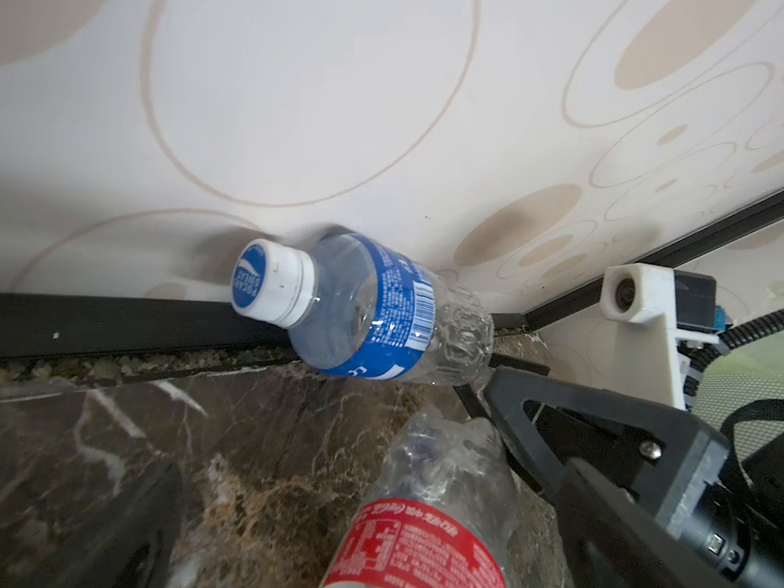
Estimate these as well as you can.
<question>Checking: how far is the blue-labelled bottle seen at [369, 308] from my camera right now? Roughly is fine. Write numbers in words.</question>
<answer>One hundred sixty millimetres.</answer>
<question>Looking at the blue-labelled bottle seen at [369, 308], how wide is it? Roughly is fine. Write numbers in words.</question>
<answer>Sixty millimetres.</answer>
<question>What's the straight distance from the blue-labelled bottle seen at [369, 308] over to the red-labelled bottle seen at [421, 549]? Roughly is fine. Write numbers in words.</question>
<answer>Eighty millimetres.</answer>
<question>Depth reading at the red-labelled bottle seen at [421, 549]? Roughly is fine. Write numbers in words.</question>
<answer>One hundred twenty-two millimetres.</answer>
